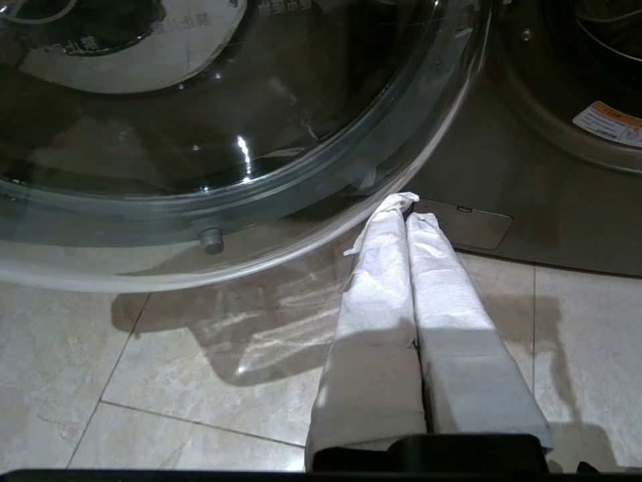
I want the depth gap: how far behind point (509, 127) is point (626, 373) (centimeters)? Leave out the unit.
15.4

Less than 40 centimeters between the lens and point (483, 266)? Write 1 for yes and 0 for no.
0

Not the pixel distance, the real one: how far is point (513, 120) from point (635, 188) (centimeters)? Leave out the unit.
21.5

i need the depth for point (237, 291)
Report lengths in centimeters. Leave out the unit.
80.3

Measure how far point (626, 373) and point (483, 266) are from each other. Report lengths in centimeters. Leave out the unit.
29.6

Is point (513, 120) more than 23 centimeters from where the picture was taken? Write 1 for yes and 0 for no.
1

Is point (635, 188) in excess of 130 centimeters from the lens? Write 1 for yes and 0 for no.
0

